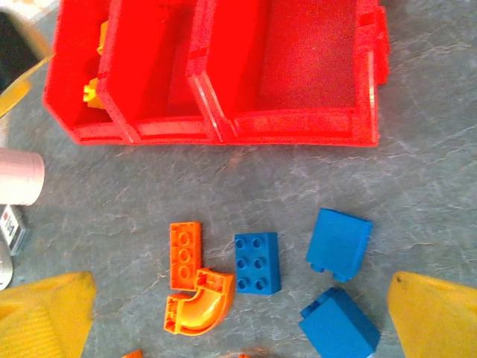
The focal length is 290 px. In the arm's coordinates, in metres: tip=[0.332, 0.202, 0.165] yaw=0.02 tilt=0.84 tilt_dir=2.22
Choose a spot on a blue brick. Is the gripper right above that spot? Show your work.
Blue brick: pixel (256, 249)
Where the gripper would land: (340, 258)
Gap right in the picture ≈ -0.070 m
Gap up in the picture ≈ 0.003 m
Picture right, in the arm's axes = (cos(yaw), sin(yaw)) = (cos(0.02), sin(0.02)) = (1.000, 0.020)
Picture up, in the arm's axes = (-sin(yaw), cos(yaw)) = (-0.020, 1.000)
Move = gap right × picture right + gap up × picture up = -0.070 × (1.000, 0.020) + 0.003 × (-0.020, 1.000) = (-0.070, 0.002) m
Target = tip + move = (0.332, 0.202) + (-0.070, 0.002) = (0.262, 0.204) m
Length of the move = √((-0.070)² + 0.002²) = 0.070 m
Lined up (within 0.02 m)? 0.070 ≥ 0.02, so no
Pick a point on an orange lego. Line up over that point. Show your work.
Orange lego: pixel (186, 251)
Where the gripper would land: (340, 258)
Gap right in the picture ≈ -0.152 m
Gap up in the picture ≈ -0.001 m
Picture right, in the arm's axes = (cos(yaw), sin(yaw)) = (cos(0.02), sin(0.02)) = (1.000, 0.020)
Picture up, in the arm's axes = (-sin(yaw), cos(yaw)) = (-0.020, 1.000)
Move = gap right × picture right + gap up × picture up = -0.152 × (1.000, 0.020) + (-0.001) × (-0.020, 1.000) = (-0.152, -0.004) m
Target = tip + move = (0.332, 0.202) + (-0.152, -0.004) = (0.180, 0.198) m
Length of the move = √((-0.152)² + (-0.004)²) = 0.152 m
Already lined up (within 0.02 m)? 0.152 ≥ 0.02, so no
